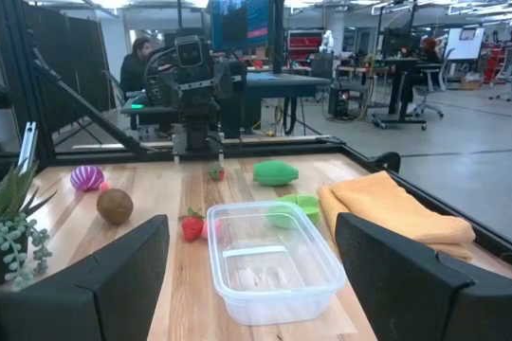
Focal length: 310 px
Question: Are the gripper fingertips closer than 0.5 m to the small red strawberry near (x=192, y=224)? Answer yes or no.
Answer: Yes

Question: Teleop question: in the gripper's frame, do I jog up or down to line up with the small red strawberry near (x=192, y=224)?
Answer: Down

